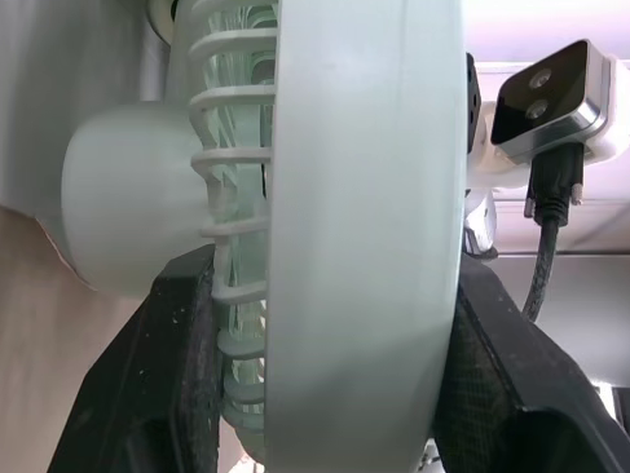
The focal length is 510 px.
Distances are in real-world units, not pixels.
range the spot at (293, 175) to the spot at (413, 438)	4.0 cm
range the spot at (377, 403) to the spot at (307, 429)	1.0 cm
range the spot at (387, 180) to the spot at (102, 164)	8.7 cm
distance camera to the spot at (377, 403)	6.9 cm
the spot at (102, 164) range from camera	12.4 cm
